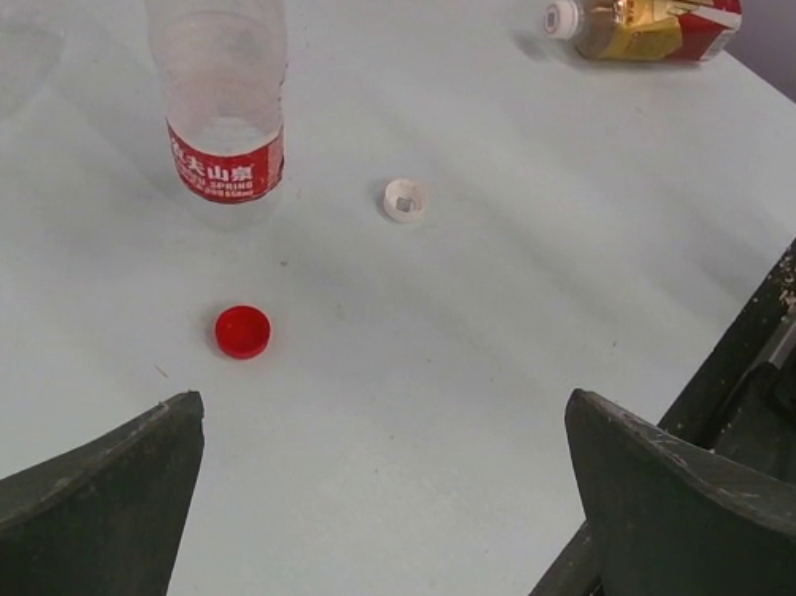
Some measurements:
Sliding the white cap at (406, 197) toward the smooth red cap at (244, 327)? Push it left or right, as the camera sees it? Left.
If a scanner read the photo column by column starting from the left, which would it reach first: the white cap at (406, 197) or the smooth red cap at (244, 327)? The smooth red cap.
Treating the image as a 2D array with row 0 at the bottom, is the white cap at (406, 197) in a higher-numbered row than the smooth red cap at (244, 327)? Yes.
